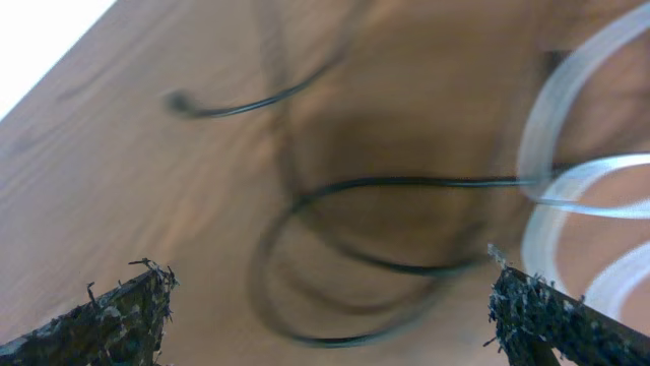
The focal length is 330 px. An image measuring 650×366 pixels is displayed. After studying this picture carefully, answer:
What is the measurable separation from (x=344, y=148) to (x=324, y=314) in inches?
4.37

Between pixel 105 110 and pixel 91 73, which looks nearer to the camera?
pixel 105 110

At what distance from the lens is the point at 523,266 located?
0.17 metres

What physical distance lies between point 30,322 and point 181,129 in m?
0.22

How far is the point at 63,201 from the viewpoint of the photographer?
32.7cm

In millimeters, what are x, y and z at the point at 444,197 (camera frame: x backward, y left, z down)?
(-200, -74, 10)

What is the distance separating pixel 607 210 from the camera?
0.553ft

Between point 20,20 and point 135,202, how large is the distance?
288mm

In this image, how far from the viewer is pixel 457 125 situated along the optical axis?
8.30 inches

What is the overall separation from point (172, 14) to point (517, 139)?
0.36m

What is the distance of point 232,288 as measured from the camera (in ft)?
0.76

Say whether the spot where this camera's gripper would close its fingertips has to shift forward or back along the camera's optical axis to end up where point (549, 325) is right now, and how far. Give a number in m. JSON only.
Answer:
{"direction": "back", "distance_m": 0.023}

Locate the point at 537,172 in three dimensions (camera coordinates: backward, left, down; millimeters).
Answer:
(-186, -123, -5)

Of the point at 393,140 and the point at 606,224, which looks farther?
the point at 393,140

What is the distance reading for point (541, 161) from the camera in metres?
0.19

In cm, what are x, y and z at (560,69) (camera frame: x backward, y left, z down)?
(-19.9, -14.5, -6.8)

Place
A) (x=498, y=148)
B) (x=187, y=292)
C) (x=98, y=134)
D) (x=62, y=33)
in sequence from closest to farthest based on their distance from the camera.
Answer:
(x=498, y=148) < (x=187, y=292) < (x=98, y=134) < (x=62, y=33)

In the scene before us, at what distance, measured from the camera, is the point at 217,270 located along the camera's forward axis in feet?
0.79

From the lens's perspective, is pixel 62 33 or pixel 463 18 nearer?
pixel 463 18

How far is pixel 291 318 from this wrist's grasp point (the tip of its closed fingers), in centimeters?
12.9

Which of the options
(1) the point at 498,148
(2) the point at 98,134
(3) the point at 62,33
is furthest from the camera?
(3) the point at 62,33

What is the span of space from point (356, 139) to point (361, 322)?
0.392 feet

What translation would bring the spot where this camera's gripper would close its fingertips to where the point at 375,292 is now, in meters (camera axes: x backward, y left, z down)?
(-0.103, -0.032, 0.032)

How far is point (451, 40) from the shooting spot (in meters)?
0.23

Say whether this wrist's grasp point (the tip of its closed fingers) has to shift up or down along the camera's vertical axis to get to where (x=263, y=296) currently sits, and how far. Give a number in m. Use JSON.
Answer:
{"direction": "down", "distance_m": 0.043}

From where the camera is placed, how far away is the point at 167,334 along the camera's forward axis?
23.9 centimetres

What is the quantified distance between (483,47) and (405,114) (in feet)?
0.23
